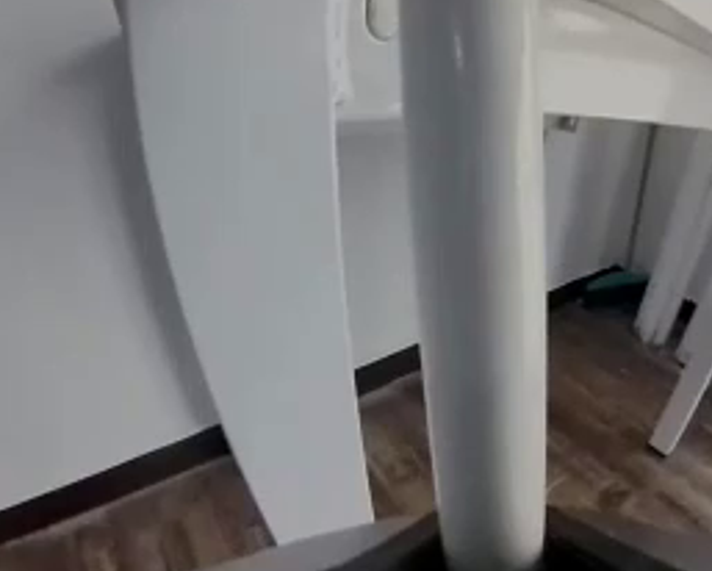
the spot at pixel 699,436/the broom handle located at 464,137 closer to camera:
the broom handle located at 464,137
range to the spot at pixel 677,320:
107cm
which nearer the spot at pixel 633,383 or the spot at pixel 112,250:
the spot at pixel 112,250
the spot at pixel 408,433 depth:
87cm
